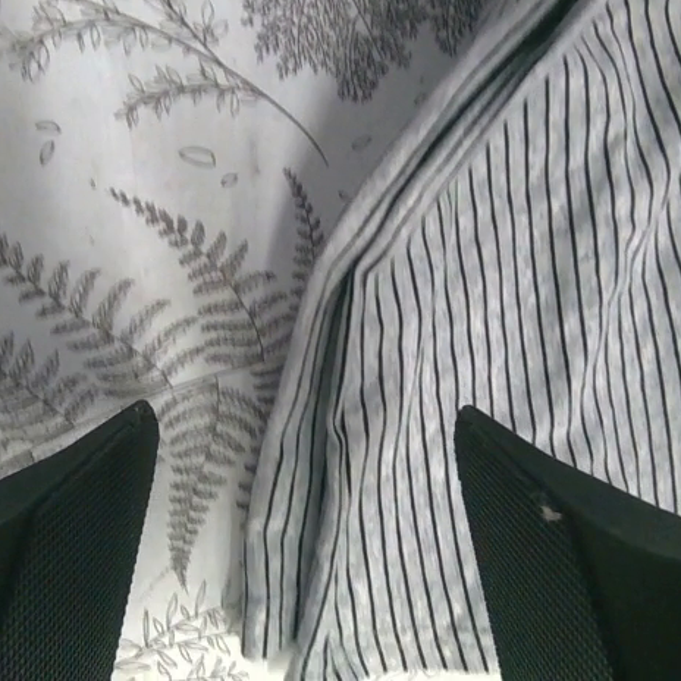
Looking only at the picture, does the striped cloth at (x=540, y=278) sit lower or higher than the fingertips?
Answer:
In the picture, the striped cloth at (x=540, y=278) appears higher than the fingertips.
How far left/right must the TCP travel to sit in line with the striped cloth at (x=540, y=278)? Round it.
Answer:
Best guess: 7 centimetres to the right.
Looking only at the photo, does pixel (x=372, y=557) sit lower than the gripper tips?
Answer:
Yes.
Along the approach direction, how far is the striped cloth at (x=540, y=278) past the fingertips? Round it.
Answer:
About 5 centimetres along the axis.
